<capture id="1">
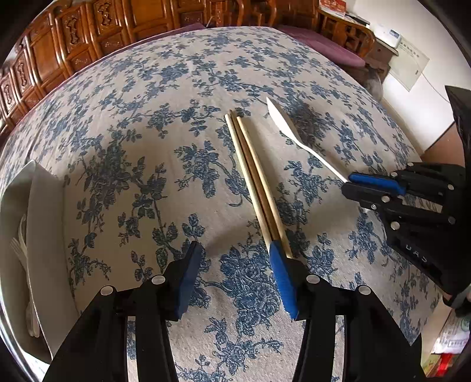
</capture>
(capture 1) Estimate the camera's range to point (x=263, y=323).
about 4.4 in
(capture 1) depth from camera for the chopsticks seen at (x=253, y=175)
about 6.1 in
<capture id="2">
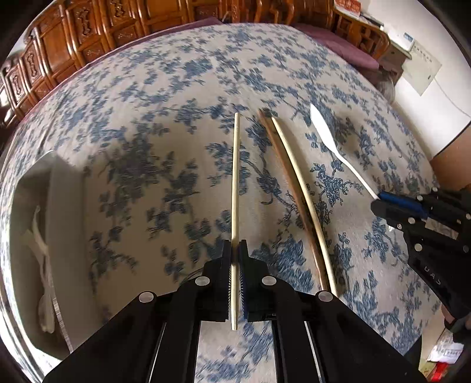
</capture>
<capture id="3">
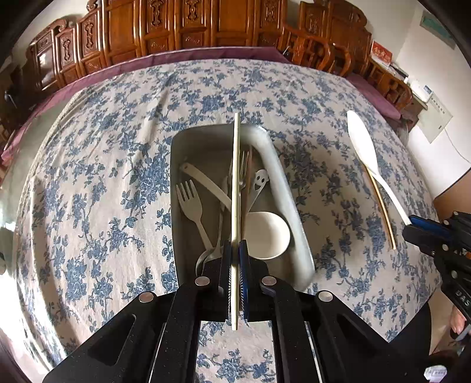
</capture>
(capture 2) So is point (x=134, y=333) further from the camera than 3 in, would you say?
nope
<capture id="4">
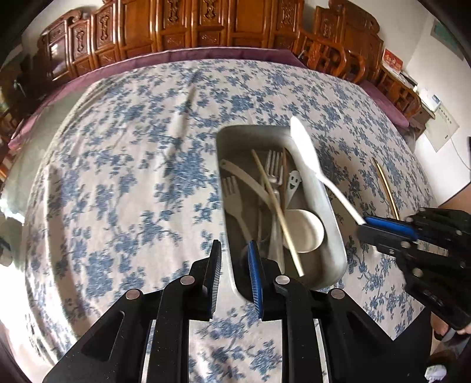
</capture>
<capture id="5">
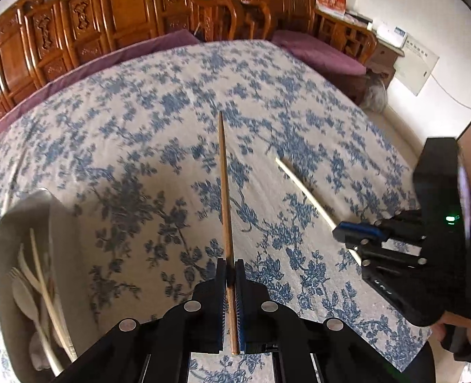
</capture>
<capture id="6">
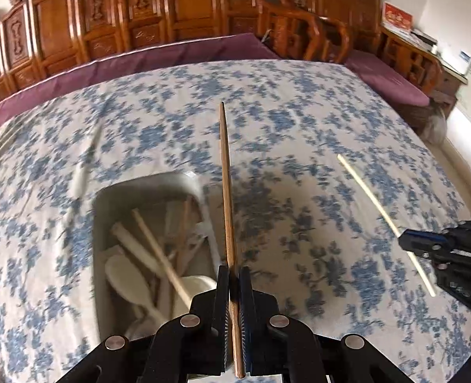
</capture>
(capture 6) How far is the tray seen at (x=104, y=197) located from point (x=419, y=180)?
about 20.5 in
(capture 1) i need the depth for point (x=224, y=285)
about 4.8 in
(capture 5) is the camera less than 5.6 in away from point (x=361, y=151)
nope
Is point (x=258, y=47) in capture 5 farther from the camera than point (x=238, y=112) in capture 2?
yep
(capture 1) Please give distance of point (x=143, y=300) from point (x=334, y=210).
about 6.3 in
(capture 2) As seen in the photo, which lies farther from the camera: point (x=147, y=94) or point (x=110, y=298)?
point (x=147, y=94)
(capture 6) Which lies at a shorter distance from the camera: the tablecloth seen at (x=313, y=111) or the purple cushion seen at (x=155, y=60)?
the tablecloth
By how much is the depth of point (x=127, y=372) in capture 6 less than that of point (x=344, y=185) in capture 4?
8.5 in
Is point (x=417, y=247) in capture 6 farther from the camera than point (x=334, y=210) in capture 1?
yep
